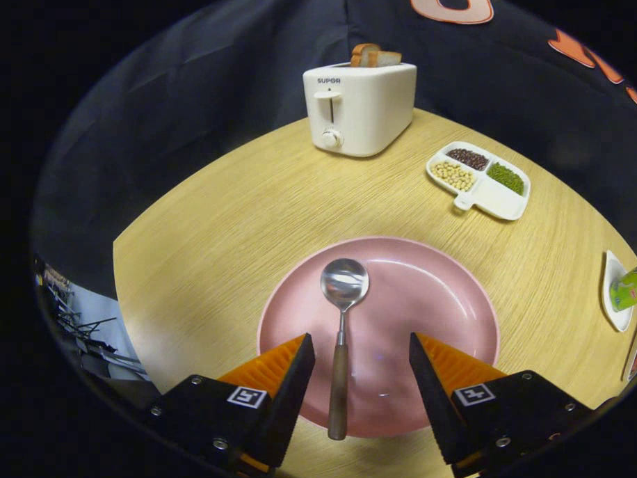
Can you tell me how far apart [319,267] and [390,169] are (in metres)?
0.21

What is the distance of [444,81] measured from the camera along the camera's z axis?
1.388ft

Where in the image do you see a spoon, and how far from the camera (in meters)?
(341,334), 0.176 meters

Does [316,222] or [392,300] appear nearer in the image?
[392,300]

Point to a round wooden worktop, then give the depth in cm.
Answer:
(224, 216), 31.9 cm

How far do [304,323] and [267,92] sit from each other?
78.7cm

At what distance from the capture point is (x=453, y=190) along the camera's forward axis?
259 millimetres

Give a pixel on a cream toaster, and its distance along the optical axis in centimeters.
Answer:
[359, 108], 25.5 centimeters

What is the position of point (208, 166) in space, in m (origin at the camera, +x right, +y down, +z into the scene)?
(-0.242, -0.175, 0.428)

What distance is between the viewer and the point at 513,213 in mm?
221

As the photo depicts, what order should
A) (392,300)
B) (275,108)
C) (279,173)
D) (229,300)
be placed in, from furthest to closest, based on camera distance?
(275,108), (279,173), (229,300), (392,300)

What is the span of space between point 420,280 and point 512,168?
31.2 cm

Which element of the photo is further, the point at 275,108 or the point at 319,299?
the point at 275,108

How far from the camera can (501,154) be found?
1.048 feet

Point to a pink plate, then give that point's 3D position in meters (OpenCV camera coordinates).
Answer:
(439, 299), at (0.109, 0.064, 0.181)

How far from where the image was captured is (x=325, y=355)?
176mm

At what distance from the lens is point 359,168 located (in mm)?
330

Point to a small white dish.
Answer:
(617, 319)

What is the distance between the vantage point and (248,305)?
0.742 feet

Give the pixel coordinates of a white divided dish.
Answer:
(502,198)

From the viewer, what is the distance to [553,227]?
201 mm

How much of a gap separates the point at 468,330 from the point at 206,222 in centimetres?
36.7

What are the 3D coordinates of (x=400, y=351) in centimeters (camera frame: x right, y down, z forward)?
(6.6, 11.2, 16.4)
